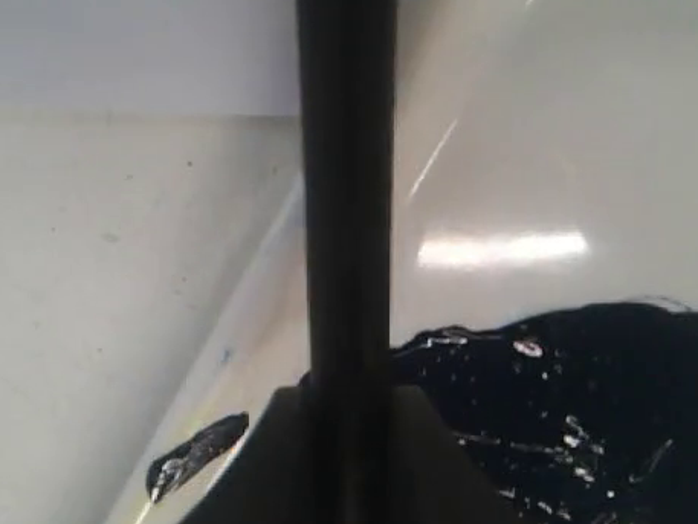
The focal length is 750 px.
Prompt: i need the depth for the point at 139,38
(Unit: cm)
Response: about 11.8cm

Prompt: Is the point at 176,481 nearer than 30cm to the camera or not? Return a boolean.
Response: true

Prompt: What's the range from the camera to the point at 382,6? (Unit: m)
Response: about 0.084m

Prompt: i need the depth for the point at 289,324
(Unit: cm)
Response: about 14.6cm

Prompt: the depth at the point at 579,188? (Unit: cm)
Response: about 13.1cm

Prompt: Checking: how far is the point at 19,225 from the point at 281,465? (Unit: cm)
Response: about 7.4cm

